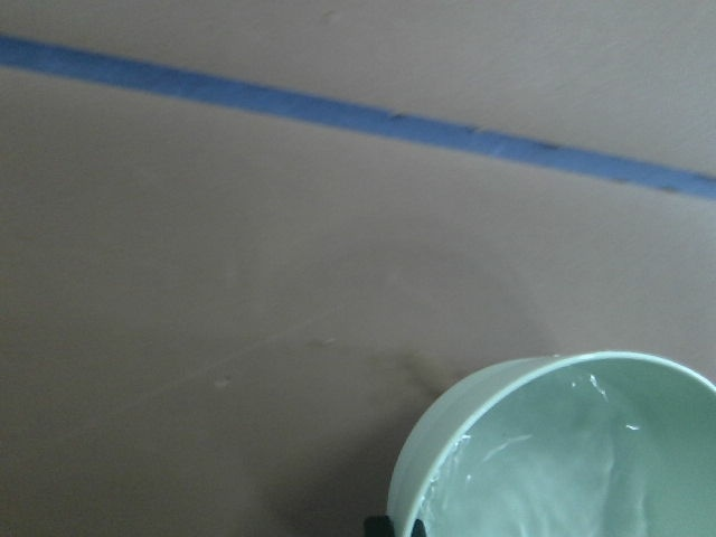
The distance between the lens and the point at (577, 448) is 19.4 centimeters.
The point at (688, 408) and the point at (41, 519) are 22.1 centimeters apart.
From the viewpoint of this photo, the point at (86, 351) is 17.1 centimeters away.
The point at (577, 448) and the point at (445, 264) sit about 8.4 centimeters from each other.
